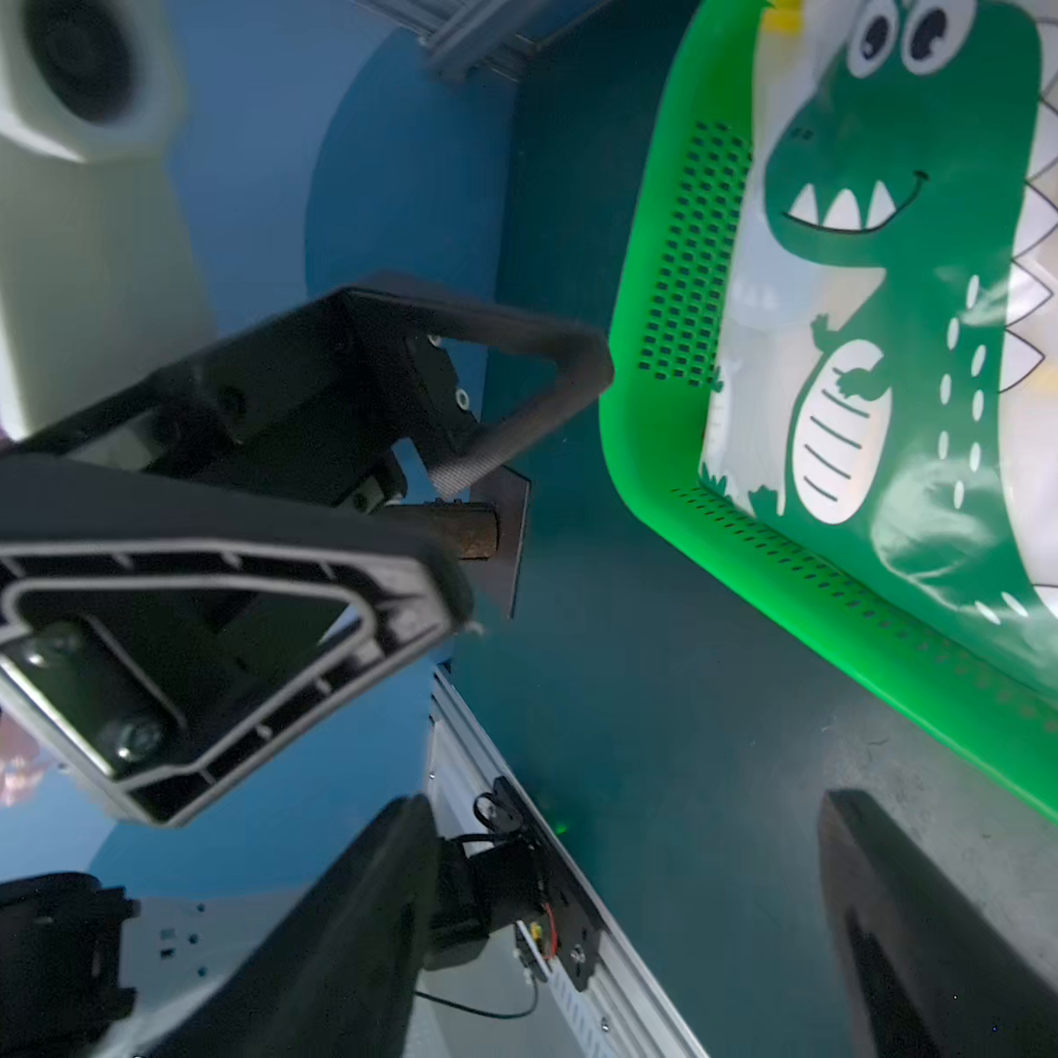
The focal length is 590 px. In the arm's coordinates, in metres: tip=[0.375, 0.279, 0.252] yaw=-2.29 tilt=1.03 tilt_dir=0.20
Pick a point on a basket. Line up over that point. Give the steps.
Basket: pixel (912, 659)
Going straight down, the gripper lands at: (1006, 709)
Offset right in the image: about -0.029 m
Offset up in the image: about 0.012 m
Image right, in the arm's axes = (cos(yaw), sin(yaw)) = (cos(-2.29), sin(-2.29)) = (-0.659, -0.752)
Image up, in the arm's axes = (-sin(yaw), cos(yaw)) = (0.752, -0.659)
Move = offset right * image right + offset up * image up = -0.029 * (-0.659, -0.752) + 0.012 * (0.752, -0.659) = (0.028, 0.014) m
New position = tip + move = (0.375, 0.279) + (0.028, 0.014) = (0.403, 0.293) m
Length of the move = sqrt(0.028^2 + 0.014^2) = 0.031 m
Lined up already (within 0.02 m)? 0.031 >= 0.02, so no
